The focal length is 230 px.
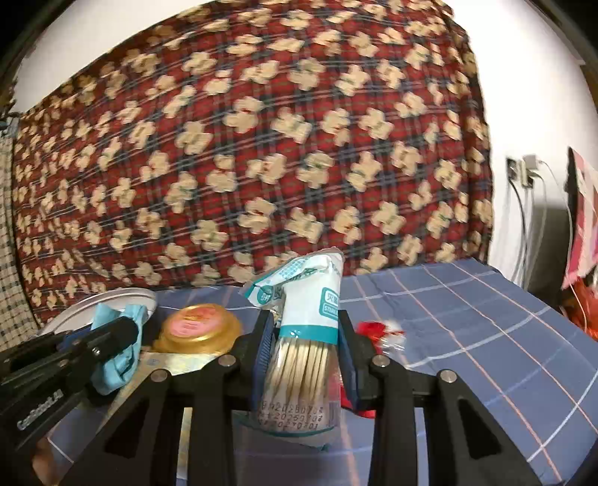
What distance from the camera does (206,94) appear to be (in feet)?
1.17

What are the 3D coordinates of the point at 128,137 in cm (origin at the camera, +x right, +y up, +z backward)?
(-39.6, 27.4, -35.9)

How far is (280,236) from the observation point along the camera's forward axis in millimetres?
478

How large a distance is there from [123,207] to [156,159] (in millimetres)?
138

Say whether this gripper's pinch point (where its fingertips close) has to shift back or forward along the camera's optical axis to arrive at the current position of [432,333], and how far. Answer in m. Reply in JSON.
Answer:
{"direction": "forward", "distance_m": 0.151}

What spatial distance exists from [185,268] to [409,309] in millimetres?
469

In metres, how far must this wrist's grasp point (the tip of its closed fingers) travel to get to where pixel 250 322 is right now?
0.26

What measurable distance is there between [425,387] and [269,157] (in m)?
0.44

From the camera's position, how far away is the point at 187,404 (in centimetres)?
6.5

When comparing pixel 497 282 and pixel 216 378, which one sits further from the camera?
pixel 497 282

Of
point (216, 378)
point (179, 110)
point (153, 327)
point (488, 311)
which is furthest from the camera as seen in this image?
point (179, 110)

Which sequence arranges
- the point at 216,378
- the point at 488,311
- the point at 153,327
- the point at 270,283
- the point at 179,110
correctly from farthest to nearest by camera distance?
the point at 179,110 → the point at 488,311 → the point at 153,327 → the point at 270,283 → the point at 216,378

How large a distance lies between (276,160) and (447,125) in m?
0.44

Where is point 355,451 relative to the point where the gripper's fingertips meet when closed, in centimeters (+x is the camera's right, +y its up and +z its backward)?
(4.5, -13.0, -1.2)

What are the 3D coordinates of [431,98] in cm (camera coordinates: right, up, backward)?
(30.8, 37.7, -38.3)

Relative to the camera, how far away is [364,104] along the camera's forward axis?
15.72 inches

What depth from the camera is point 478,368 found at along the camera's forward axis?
0.633 ft

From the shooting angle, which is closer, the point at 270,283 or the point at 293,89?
the point at 270,283

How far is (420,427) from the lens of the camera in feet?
0.49

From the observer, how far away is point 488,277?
1.299 feet

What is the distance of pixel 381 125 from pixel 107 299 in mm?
694

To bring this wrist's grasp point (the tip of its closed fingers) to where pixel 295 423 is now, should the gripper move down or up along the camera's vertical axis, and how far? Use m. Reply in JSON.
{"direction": "down", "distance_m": 0.030}

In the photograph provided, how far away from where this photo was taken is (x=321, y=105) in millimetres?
393

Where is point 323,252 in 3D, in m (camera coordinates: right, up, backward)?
(0.012, 0.003, -0.127)

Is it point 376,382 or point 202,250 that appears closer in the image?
point 376,382

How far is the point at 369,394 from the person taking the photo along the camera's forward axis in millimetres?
64

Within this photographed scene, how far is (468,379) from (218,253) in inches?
19.40
